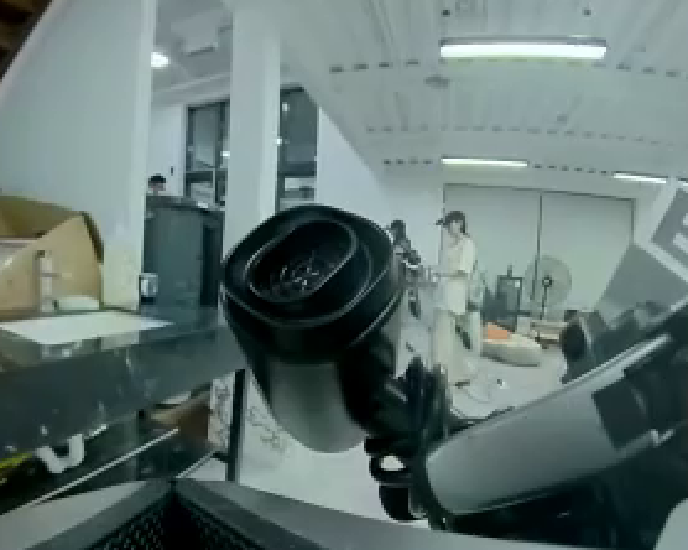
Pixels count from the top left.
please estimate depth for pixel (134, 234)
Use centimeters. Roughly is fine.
about 146 cm

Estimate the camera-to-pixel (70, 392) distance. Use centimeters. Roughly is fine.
about 47 cm

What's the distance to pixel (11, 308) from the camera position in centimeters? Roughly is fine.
about 72 cm

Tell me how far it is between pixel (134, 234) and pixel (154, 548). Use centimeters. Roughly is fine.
about 164 cm

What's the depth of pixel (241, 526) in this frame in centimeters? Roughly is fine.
about 8 cm

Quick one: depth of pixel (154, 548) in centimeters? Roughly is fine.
about 8 cm

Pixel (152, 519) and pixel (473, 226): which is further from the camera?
pixel (473, 226)

